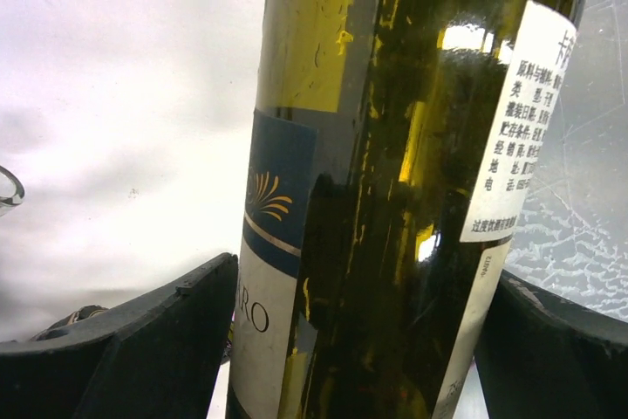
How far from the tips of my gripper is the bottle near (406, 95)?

About 9.2 cm.

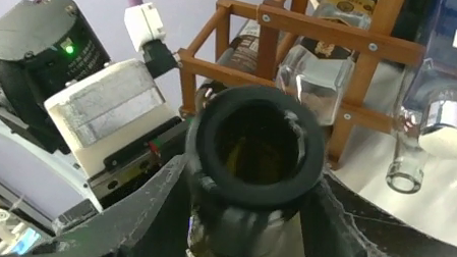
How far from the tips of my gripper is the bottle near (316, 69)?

About 28.2 cm.

